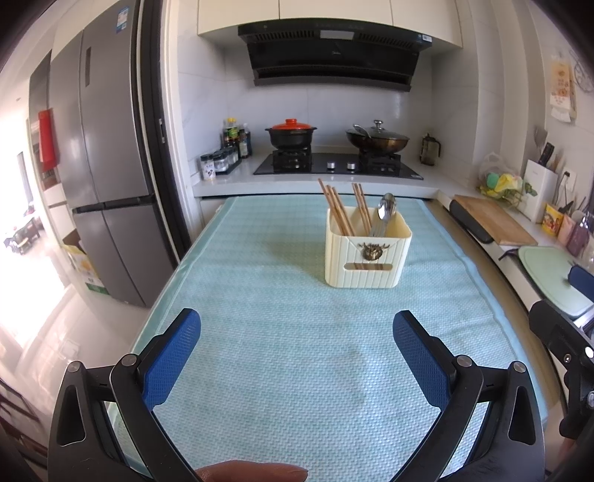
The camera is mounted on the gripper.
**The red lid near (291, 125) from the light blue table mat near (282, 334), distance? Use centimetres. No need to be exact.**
~93 centimetres.

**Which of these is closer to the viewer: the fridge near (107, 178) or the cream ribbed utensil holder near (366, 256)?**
The cream ribbed utensil holder.

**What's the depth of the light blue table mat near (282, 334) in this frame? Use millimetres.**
~368 millimetres.

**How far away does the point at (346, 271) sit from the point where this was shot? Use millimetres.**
~431 millimetres.

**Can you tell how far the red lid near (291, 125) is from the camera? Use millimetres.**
~981 millimetres.

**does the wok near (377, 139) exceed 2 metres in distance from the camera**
No.

